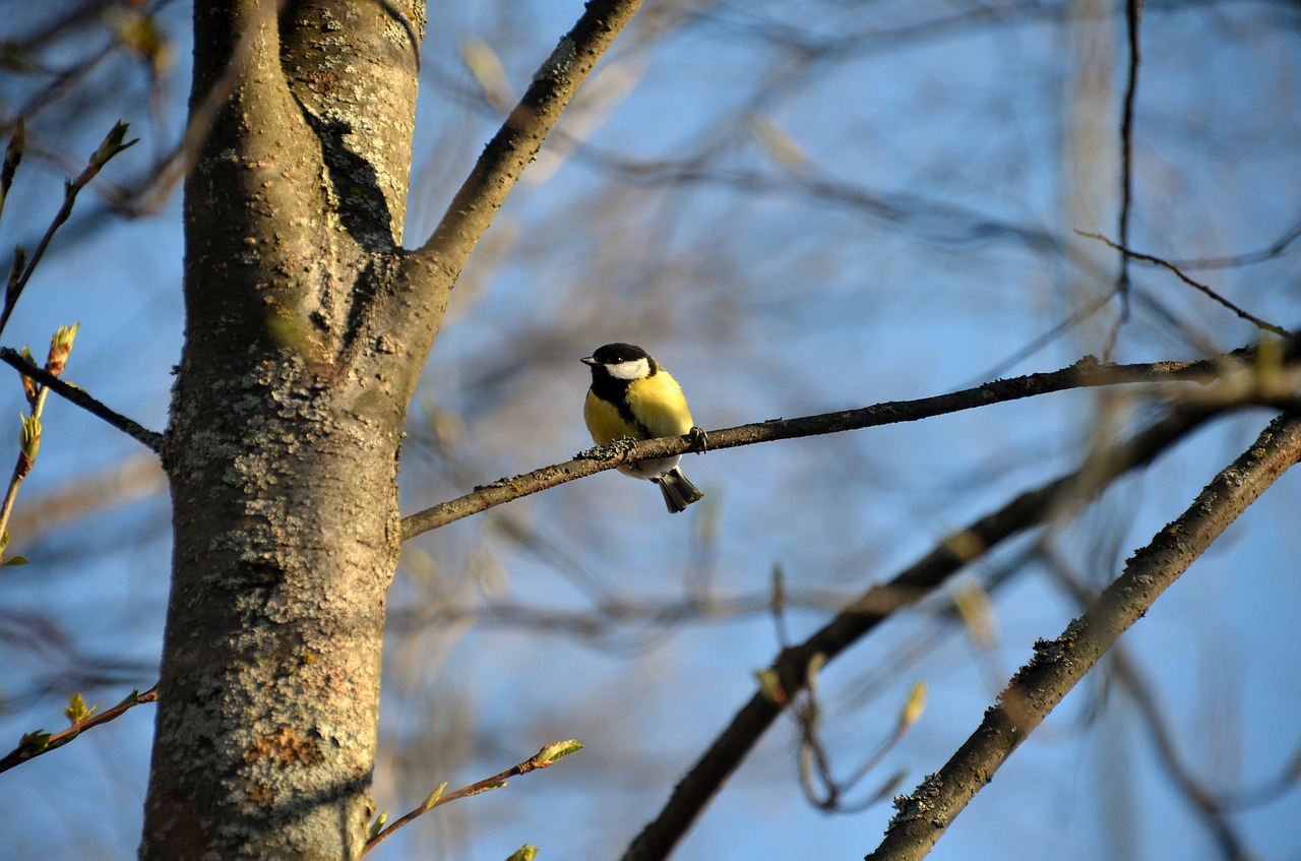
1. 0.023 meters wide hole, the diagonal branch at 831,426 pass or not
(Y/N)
Y
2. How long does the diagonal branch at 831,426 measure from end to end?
0.504 meters
